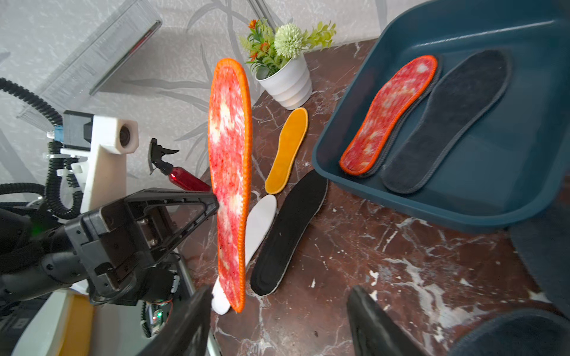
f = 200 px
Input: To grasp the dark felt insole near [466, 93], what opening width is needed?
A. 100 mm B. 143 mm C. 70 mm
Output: C
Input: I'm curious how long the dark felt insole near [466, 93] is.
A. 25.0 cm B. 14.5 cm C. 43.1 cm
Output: A
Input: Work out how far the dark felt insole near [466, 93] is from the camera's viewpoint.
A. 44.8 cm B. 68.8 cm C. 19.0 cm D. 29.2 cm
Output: D
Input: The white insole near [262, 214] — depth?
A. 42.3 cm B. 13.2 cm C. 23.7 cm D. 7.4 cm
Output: A
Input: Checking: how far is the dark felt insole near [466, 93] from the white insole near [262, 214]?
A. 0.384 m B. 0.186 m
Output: A
